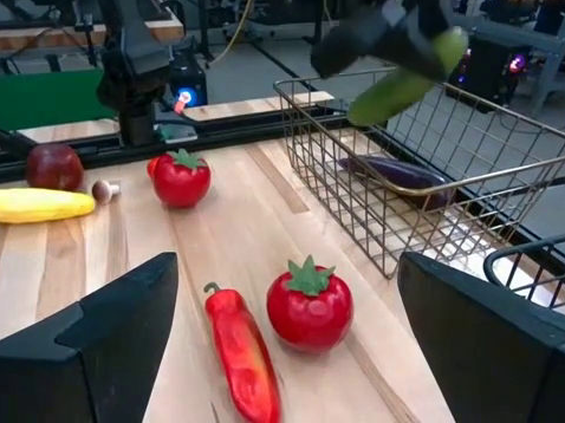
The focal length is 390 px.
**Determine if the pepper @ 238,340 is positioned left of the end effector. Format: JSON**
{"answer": true}

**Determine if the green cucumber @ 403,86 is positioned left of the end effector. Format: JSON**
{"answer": false}

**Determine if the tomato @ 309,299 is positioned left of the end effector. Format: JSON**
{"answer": false}

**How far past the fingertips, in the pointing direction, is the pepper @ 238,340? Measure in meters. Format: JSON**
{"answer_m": 0.139}

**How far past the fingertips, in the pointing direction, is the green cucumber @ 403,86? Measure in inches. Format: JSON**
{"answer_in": 11.2}

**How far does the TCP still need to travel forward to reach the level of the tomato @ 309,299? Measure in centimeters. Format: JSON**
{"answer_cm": 14.9}

